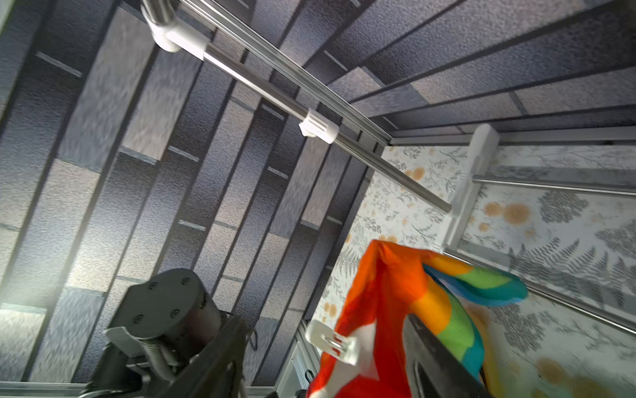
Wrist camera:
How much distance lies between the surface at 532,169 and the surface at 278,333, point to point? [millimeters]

880 millimetres

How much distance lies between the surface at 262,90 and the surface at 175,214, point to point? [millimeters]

512 millimetres

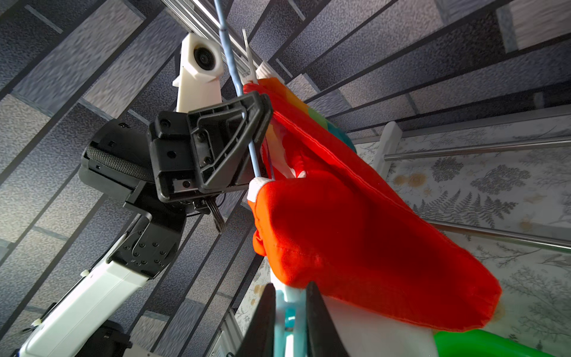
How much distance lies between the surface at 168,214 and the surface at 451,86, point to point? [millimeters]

597 millimetres

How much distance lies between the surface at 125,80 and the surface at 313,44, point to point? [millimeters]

548 millimetres

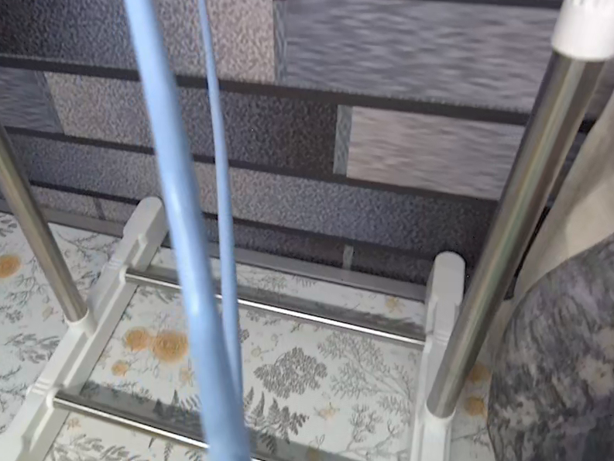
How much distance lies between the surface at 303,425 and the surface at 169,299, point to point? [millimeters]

215 millimetres

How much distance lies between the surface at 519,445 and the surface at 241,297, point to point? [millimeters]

310 millimetres

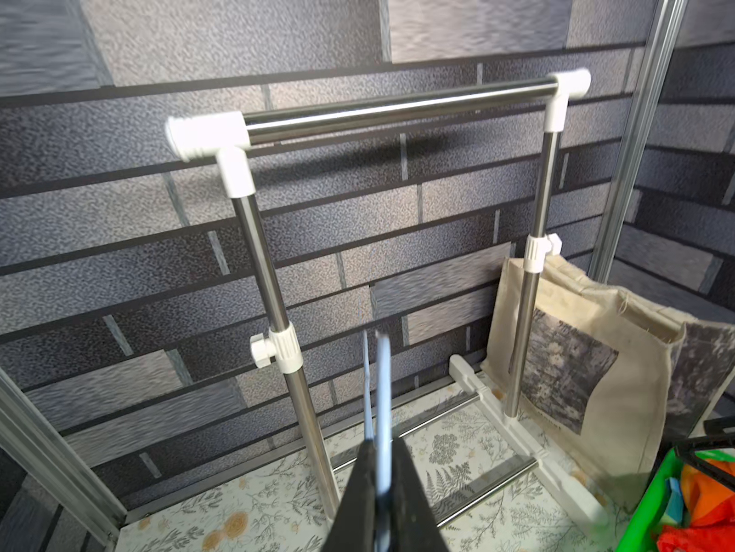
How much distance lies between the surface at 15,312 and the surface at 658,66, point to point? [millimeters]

1140 millimetres

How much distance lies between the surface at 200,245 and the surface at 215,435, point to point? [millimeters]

367 millimetres

